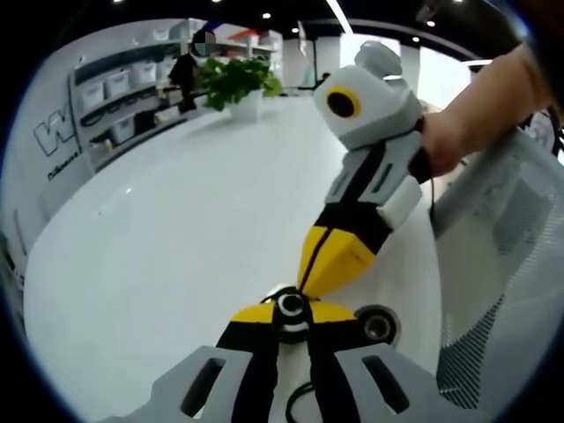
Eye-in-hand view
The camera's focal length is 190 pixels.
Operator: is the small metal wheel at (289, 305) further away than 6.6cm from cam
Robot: Yes
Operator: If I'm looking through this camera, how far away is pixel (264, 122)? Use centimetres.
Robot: 63.9
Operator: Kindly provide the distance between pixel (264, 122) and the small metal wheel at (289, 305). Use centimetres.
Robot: 67.2
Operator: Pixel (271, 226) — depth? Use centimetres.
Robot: 21.3
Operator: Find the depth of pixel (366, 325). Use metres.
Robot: 0.105
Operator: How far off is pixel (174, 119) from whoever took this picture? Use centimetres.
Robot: 178.0
